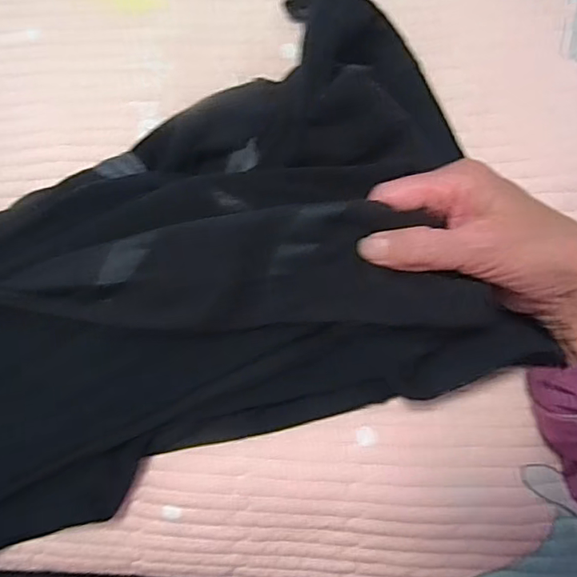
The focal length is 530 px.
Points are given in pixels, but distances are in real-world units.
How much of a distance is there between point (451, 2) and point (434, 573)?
351 mm

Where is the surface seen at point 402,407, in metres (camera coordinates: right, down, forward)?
(0.063, 0.068, 0.312)

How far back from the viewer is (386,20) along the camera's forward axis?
13.25 inches

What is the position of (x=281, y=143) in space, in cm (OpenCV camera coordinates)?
(-0.6, -8.8, 31.9)

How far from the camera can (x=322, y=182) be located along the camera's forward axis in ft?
1.063

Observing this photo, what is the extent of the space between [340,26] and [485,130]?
11.1 cm

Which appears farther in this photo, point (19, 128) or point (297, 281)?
point (19, 128)

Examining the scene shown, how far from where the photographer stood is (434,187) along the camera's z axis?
0.899ft

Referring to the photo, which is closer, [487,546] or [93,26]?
[487,546]

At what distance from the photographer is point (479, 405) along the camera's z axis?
313mm

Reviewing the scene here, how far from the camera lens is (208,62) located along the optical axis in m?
0.343

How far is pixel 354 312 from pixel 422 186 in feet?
0.242

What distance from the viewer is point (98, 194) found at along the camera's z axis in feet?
0.988

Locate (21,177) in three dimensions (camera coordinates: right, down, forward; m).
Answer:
(-0.179, -0.075, 0.332)

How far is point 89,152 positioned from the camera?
1.071ft

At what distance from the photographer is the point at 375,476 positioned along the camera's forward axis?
0.306 m

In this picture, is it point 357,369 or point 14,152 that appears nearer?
point 357,369

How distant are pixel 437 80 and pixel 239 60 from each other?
0.127m

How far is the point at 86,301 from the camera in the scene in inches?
11.42

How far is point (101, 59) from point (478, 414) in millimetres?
323

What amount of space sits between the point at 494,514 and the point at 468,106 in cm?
24.1
